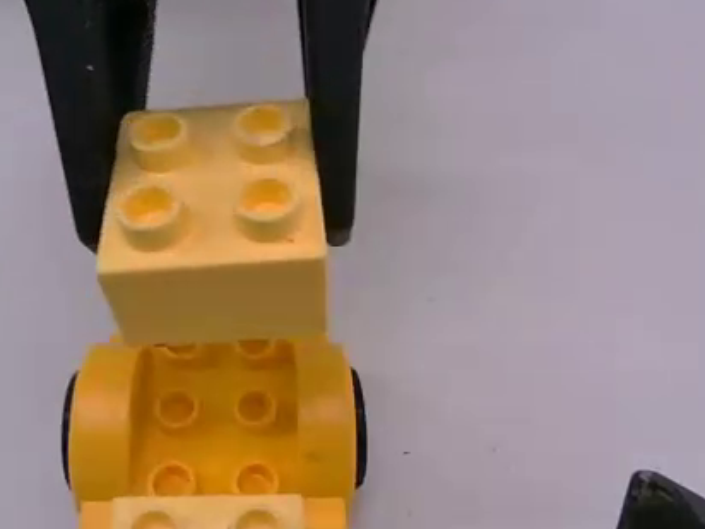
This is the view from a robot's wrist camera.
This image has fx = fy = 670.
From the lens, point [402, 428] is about 0.165 meters away.
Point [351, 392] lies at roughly 0.132 meters from the camera.
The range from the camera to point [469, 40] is 0.285 meters.
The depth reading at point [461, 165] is 0.232 meters.
